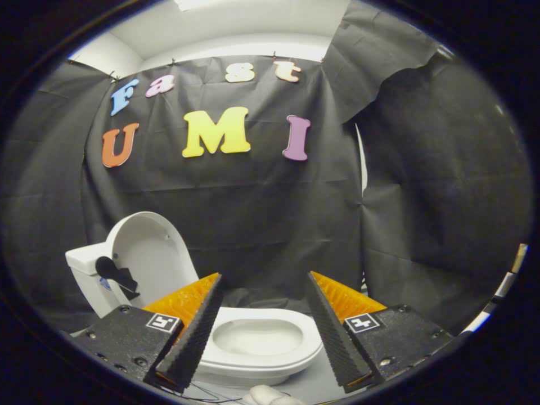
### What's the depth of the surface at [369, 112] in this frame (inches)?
28.1 inches

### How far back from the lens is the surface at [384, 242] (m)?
0.768 meters

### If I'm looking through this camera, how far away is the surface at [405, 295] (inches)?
20.3 inches

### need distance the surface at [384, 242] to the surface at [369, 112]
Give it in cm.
77.3 centimeters

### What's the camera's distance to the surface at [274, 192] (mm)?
1091 millimeters

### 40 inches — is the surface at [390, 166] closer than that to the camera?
Yes

